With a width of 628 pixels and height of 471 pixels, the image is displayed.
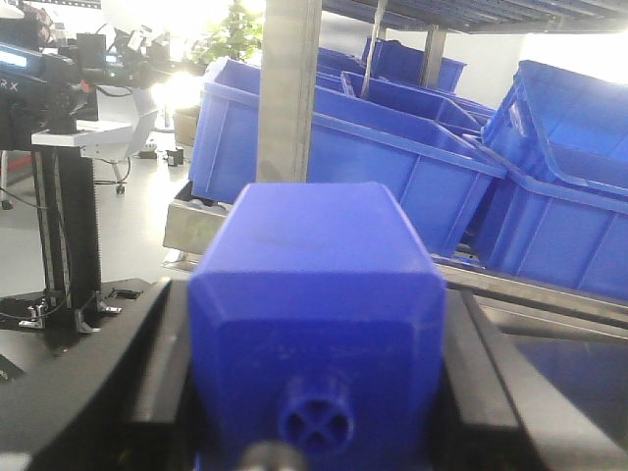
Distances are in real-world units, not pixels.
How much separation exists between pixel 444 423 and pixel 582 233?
29.38 inches

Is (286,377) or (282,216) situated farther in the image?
(282,216)

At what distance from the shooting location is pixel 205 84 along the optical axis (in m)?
0.654

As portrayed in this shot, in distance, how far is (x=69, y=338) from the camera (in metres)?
1.354

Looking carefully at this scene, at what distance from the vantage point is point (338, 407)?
7.6cm

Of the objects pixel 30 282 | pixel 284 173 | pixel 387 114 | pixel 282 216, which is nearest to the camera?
pixel 282 216

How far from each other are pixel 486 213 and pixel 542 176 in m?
0.112

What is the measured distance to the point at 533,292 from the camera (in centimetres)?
71.8

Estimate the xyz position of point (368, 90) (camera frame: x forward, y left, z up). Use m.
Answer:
(1.099, -0.152, 0.278)

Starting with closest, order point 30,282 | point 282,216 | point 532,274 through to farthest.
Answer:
point 282,216, point 532,274, point 30,282

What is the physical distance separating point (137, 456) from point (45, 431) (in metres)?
0.019

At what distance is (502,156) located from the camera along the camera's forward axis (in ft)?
2.871

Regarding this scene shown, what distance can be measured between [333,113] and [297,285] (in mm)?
787

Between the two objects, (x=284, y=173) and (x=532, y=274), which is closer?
(x=284, y=173)

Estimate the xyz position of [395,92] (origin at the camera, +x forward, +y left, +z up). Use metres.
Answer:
(1.103, -0.215, 0.275)

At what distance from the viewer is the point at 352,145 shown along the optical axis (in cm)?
70.8

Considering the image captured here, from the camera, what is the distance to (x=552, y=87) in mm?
877

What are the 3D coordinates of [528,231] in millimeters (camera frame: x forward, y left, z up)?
(712, -333, -26)

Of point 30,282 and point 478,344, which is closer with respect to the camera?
point 478,344

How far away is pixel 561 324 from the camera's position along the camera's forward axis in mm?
702

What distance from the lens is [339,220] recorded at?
0.096m

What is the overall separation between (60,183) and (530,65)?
104.9 centimetres
